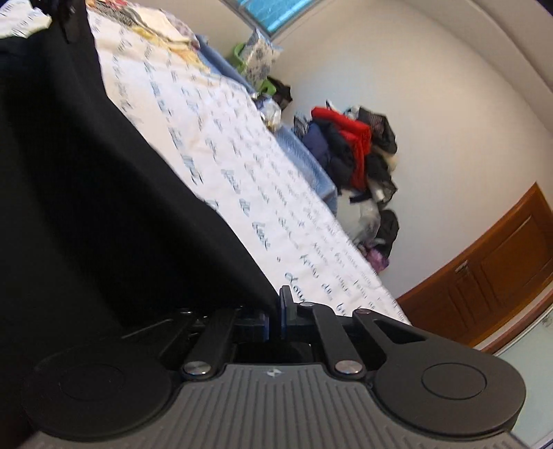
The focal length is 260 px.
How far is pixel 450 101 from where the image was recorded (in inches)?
72.05

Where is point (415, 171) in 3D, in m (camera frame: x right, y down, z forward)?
(1.279, -0.562, 2.049)

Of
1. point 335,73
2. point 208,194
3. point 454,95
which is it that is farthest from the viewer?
point 335,73

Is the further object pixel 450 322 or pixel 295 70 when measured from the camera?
pixel 295 70

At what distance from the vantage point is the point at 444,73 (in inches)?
71.61

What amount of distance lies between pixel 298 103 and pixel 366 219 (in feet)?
5.100

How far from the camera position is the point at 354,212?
6.105 feet

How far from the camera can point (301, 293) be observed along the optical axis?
1.035ft

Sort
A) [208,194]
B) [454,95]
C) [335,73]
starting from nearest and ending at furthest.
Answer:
[208,194], [454,95], [335,73]

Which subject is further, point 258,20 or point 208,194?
point 258,20

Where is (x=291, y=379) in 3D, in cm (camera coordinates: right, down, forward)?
(0.4, 3.5, 5.5)

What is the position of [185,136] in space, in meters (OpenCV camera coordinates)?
(-0.129, -0.140, 0.341)

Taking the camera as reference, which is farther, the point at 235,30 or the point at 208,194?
the point at 235,30

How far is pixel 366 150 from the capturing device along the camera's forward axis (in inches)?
68.60

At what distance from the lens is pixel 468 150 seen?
1.798 metres

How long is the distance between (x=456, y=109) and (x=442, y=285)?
1678 millimetres

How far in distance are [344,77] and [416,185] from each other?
1348mm

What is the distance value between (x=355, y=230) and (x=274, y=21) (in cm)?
236.1

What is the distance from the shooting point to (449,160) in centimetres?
189.7

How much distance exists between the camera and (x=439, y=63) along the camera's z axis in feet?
5.992

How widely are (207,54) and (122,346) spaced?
1535 mm

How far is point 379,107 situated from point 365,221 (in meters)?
1.234

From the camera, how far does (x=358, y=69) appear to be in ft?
7.286
